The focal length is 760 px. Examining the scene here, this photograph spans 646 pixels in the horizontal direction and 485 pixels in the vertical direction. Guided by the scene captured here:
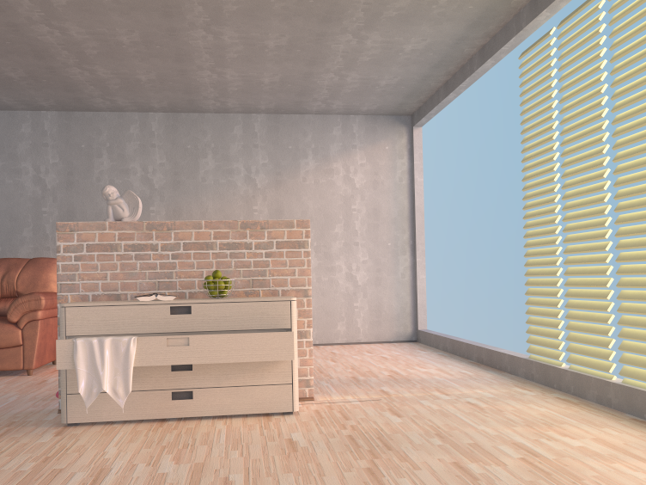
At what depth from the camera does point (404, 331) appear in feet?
26.9

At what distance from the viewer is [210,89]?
709cm

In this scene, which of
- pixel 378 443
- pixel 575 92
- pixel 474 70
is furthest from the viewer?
pixel 474 70

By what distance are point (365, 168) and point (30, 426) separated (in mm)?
5075

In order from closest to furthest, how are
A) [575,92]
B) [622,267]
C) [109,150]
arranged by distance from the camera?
1. [622,267]
2. [575,92]
3. [109,150]

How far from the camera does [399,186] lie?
829 centimetres

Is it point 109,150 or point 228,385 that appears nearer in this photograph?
point 228,385

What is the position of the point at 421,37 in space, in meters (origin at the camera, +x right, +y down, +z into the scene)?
(0.73, -1.51, 5.63)

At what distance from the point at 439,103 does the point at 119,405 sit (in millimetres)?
4554

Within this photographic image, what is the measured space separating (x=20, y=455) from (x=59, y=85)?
4.46 m

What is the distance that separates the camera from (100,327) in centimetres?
388

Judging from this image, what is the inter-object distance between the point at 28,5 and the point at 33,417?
8.44ft

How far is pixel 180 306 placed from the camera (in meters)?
3.96

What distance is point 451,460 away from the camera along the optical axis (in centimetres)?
287

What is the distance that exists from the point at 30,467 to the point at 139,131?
544 centimetres

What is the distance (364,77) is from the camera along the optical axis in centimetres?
675

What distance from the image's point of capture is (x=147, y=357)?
369 centimetres

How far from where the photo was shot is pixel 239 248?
4427mm

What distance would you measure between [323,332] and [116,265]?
403 centimetres

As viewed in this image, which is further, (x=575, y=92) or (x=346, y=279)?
(x=346, y=279)

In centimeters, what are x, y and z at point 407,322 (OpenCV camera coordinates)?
(92, 87, 821)

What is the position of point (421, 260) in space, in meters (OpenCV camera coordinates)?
(1.06, 0.19, 8.18)

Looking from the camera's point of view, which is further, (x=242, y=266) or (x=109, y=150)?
(x=109, y=150)
